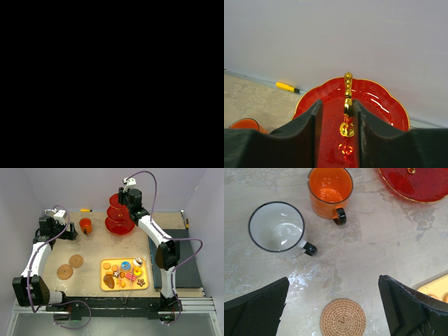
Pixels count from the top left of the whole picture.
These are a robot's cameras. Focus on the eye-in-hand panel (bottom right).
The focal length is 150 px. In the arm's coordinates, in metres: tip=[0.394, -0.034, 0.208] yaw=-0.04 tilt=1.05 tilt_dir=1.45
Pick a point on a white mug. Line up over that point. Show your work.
White mug: pixel (277, 227)
Where the gripper would land: (327, 282)
Offset right in the image ≈ -0.115 m
Offset up in the image ≈ 0.120 m
Image right, in the arm's axes = (cos(yaw), sin(yaw)) = (cos(-0.04), sin(-0.04)) = (0.999, -0.040)
Image up, in the arm's axes = (-sin(yaw), cos(yaw)) = (0.040, 0.999)
Move = offset right × image right + offset up × image up = -0.115 × (0.999, -0.040) + 0.120 × (0.040, 0.999) = (-0.110, 0.124) m
New position = tip + move = (0.394, -0.034) + (-0.110, 0.124) = (0.284, 0.090) m
Length of the move = √((-0.110)² + 0.124²) = 0.166 m
Lined up before the move (within 0.02 m)? 0.166 ≥ 0.02, so no
